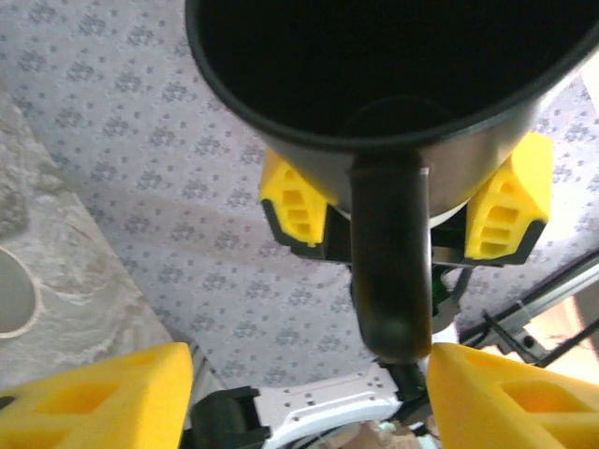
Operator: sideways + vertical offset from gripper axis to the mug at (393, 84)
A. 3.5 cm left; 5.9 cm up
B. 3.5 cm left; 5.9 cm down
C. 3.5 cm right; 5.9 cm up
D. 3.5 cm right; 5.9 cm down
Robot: C
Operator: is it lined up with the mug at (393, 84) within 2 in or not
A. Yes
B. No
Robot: B
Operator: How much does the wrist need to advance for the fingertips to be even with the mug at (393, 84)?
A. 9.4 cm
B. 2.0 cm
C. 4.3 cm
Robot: A
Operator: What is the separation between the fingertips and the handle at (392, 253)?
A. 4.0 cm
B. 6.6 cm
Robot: A
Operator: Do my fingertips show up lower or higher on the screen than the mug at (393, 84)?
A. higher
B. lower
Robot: B
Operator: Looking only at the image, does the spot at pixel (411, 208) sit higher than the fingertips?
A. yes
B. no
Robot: A
